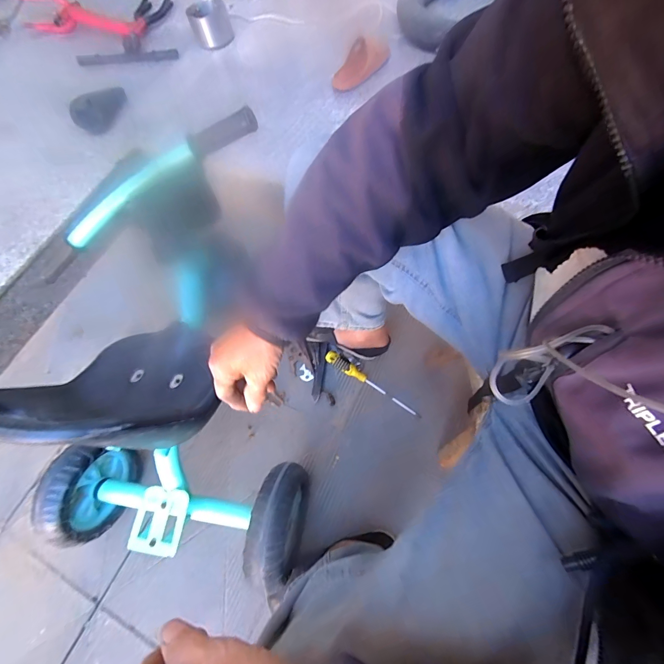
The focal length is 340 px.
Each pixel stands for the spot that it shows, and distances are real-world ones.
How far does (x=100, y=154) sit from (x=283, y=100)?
1.896 feet

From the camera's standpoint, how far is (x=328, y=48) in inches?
44.77

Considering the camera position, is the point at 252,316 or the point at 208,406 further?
the point at 208,406

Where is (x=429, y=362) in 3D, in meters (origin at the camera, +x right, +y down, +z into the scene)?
(0.211, 0.067, 0.733)

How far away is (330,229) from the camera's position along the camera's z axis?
0.318m

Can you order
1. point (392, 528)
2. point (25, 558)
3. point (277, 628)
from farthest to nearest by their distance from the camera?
point (25, 558) > point (392, 528) > point (277, 628)

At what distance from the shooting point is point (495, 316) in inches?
15.54

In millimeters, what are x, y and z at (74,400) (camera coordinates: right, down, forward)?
(-336, 90, 457)

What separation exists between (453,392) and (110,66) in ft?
5.058

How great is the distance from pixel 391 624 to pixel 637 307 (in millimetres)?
258

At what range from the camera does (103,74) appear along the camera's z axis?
1.184m

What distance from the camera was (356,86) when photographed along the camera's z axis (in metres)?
1.003

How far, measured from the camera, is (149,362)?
0.554 meters

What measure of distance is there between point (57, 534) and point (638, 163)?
0.831m

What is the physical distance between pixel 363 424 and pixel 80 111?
1.232 metres

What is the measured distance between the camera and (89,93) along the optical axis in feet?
3.622

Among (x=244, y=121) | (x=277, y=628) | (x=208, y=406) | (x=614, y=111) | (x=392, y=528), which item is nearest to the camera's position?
(x=614, y=111)

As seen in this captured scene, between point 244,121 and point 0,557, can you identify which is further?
point 0,557

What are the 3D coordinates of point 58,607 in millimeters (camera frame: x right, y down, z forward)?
(-523, 531, 667)

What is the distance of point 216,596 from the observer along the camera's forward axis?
65.1 cm

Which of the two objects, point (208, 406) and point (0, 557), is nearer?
point (208, 406)

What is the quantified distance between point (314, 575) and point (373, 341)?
481 millimetres

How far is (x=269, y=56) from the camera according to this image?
115.6 centimetres
